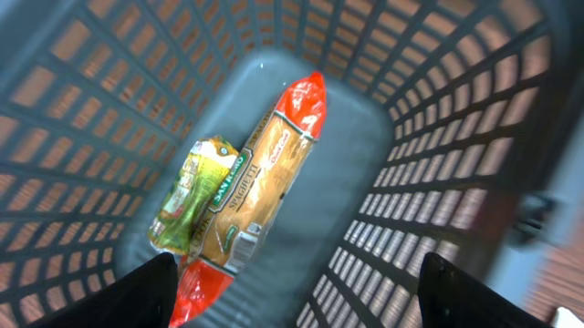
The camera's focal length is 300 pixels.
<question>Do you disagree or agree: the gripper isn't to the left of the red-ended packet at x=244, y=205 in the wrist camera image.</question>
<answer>agree</answer>
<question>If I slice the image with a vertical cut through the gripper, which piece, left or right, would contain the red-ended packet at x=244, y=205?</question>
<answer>left</answer>
